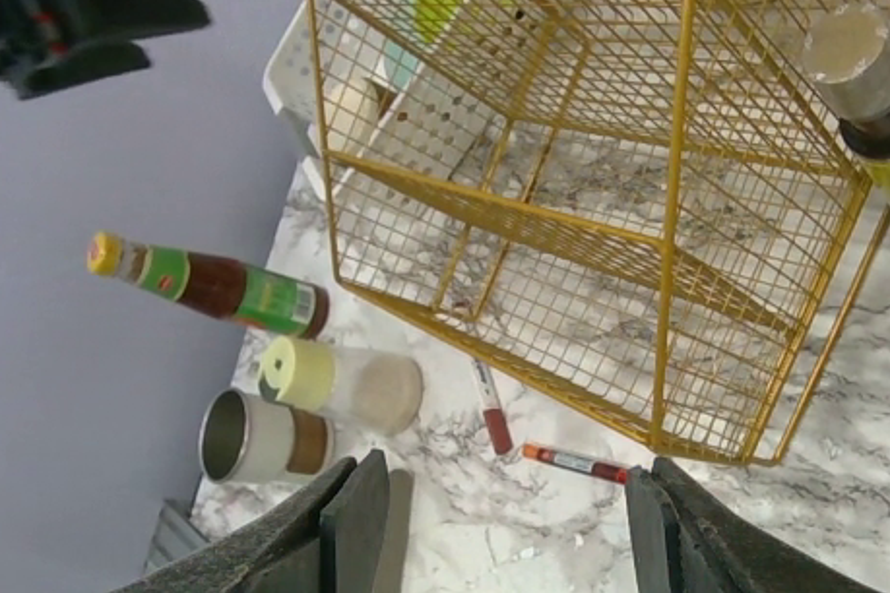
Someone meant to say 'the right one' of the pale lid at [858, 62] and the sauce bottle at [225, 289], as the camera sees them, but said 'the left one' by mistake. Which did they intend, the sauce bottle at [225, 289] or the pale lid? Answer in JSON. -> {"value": "the pale lid"}
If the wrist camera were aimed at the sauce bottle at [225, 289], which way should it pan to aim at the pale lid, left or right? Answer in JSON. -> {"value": "right"}
